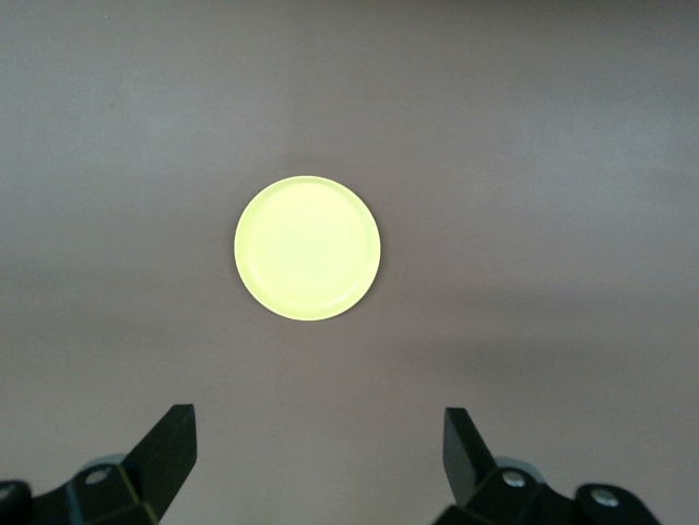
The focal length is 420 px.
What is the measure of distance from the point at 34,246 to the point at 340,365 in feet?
1.411

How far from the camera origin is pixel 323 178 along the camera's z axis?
53.4 centimetres

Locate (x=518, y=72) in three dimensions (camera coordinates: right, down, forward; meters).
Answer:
(0.206, -0.237, 0.520)

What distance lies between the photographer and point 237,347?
0.562m

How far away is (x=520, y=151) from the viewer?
0.532 metres

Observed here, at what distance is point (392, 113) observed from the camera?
526 mm

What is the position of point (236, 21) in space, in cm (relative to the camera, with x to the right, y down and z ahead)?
(-14.1, -29.6, 51.2)

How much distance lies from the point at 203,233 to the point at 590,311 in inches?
20.37

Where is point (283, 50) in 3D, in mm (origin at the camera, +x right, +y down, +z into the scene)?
(-85, -262, 516)

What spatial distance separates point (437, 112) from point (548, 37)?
0.162 m

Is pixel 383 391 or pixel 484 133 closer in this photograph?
pixel 484 133

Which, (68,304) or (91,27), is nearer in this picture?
(91,27)

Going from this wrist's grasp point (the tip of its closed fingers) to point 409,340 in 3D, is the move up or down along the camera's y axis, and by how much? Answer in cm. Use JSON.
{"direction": "down", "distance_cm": 4.1}

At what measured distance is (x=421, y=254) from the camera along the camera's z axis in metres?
0.549

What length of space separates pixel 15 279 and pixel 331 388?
44.1 cm

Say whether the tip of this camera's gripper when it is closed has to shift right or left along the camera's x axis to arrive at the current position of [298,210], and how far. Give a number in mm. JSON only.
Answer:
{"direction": "left", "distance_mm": 57}

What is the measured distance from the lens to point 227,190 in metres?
0.539

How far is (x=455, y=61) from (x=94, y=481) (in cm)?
54.8

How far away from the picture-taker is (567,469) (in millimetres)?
578

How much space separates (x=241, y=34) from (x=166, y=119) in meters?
0.141

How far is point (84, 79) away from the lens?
0.520m

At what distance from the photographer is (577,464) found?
1.893 feet

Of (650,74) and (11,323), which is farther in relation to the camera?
(11,323)

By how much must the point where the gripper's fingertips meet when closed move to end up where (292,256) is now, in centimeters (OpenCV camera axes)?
(-6.7, -7.0, 38.2)

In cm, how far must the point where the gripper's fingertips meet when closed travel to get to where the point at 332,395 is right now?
42.1
